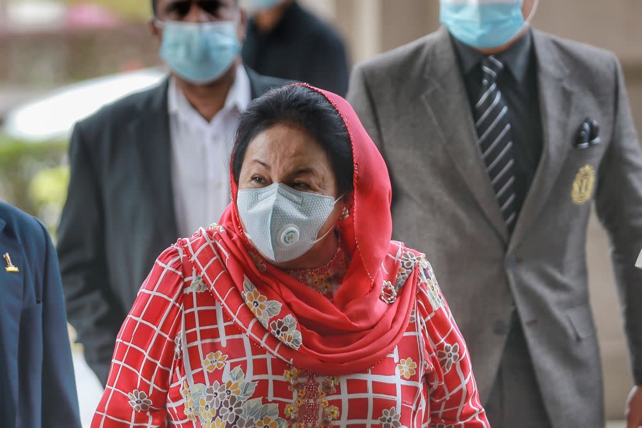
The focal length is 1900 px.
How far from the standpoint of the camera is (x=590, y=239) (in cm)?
1002

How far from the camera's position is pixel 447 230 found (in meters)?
5.64

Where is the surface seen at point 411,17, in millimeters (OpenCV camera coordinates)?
(522, -1140, 10992)

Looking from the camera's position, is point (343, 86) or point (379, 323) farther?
point (343, 86)

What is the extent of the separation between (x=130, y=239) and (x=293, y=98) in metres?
2.07

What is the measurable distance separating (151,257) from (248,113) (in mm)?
1886

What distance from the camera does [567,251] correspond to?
19.1 feet

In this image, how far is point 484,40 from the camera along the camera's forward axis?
575 cm

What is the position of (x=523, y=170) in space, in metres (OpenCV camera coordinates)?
(0.61, -0.13, 5.72)

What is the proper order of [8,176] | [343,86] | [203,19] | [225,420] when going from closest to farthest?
[225,420], [203,19], [343,86], [8,176]

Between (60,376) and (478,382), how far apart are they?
4.61ft

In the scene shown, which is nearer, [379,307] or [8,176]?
[379,307]

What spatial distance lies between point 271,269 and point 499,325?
154 centimetres

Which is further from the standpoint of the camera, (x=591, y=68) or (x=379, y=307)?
(x=591, y=68)

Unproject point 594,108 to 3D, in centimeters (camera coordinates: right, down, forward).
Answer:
(85, -33, 589)

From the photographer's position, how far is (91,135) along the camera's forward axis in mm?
6414

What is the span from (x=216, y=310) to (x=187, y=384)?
0.58 ft

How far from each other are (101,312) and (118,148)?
0.57m

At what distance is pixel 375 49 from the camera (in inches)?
451

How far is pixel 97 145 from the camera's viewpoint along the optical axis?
21.0 feet

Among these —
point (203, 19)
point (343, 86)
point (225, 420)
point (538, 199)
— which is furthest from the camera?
point (343, 86)

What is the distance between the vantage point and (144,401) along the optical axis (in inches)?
162

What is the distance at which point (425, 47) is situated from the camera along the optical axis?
6027mm
